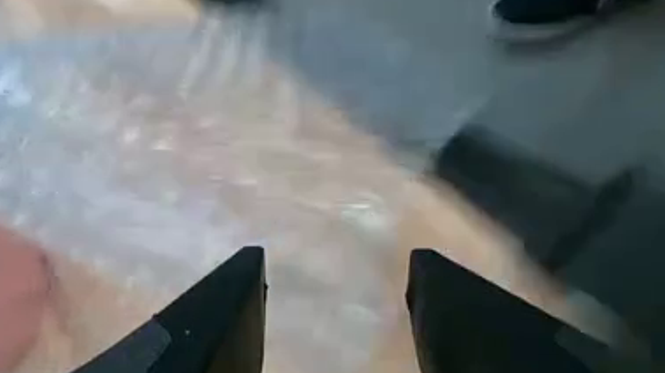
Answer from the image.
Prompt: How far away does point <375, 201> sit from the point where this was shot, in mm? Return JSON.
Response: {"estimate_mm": 197}

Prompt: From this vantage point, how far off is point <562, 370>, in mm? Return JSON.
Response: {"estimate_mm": 64}

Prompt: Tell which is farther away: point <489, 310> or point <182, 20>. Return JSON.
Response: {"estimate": "point <182, 20>"}

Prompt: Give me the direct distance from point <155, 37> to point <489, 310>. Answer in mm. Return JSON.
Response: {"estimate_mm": 238}

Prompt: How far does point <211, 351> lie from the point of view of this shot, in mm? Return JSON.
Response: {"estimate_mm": 65}

